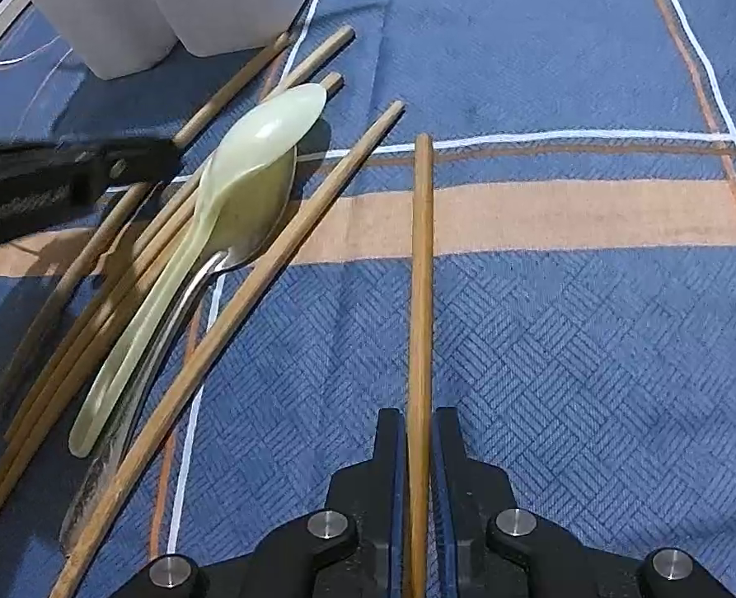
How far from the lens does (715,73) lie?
0.504 ft

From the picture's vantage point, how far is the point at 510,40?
18.8 centimetres

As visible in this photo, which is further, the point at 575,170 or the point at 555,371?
the point at 575,170

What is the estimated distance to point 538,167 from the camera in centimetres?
15.7

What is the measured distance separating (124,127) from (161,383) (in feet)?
0.506

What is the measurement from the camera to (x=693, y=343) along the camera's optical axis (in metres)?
0.118

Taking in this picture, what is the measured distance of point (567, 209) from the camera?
14.7cm

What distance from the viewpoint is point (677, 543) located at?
9.8cm

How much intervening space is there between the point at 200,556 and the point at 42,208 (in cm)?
10.7

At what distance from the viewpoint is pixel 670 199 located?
5.43 inches

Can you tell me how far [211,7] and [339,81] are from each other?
83 millimetres

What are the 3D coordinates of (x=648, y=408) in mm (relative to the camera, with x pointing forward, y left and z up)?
(115, -72, -29)

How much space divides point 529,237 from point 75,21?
0.874 feet

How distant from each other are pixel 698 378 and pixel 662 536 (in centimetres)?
4.4

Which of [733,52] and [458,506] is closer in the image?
[458,506]

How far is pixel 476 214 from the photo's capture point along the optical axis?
0.155 m

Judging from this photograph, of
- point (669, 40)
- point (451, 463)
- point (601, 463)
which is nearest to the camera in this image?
point (451, 463)

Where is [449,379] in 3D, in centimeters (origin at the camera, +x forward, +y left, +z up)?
(13.5, -2.2, -2.2)

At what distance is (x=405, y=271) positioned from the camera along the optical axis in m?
0.153

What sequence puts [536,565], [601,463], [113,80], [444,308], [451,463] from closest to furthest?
[536,565]
[451,463]
[601,463]
[444,308]
[113,80]

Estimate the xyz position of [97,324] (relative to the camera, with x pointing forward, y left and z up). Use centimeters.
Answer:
(17.8, 10.6, -1.0)

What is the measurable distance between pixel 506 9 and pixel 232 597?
237mm

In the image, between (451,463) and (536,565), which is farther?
(451,463)
